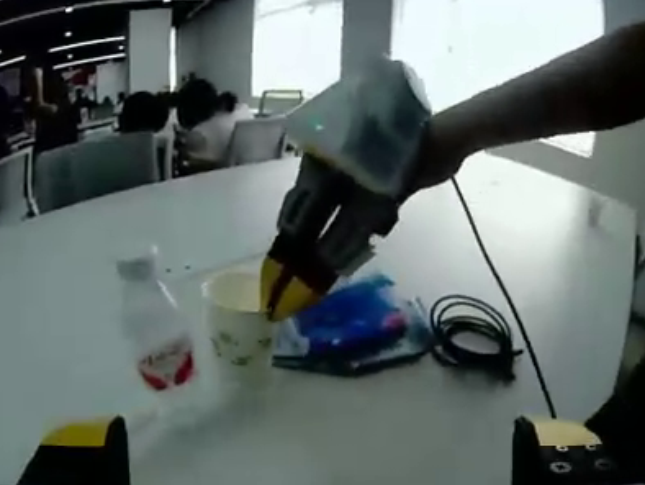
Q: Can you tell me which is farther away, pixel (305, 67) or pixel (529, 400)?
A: Pixel (305, 67).
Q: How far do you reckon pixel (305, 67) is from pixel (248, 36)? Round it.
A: About 129 centimetres.
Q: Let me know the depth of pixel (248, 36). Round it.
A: About 415 centimetres.
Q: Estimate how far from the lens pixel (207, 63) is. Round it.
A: About 504 centimetres.
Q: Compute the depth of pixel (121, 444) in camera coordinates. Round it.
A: About 8 centimetres.
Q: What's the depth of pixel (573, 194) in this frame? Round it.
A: About 95 centimetres.
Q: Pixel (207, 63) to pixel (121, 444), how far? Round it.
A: About 611 centimetres.
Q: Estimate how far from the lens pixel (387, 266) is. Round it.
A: About 53 centimetres.
